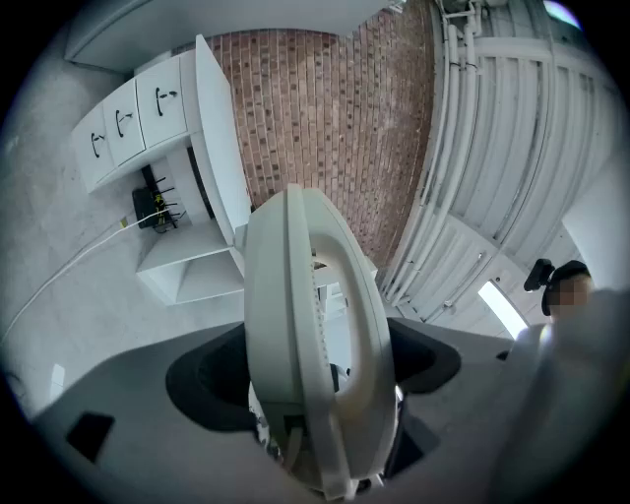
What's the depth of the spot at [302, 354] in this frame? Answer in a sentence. The spot at [302, 354] has a depth from the camera of 5.8 cm.
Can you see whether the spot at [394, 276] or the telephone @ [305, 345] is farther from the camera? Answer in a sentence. Ranking the spot at [394, 276] and the telephone @ [305, 345] by depth, the farther comes out as the spot at [394, 276].
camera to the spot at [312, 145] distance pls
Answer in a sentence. The photo places the spot at [312, 145] at a depth of 93.2 cm.
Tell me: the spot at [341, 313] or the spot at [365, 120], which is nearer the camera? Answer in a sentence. In the depth comparison of the spot at [341, 313] and the spot at [365, 120], the closer one is the spot at [365, 120].
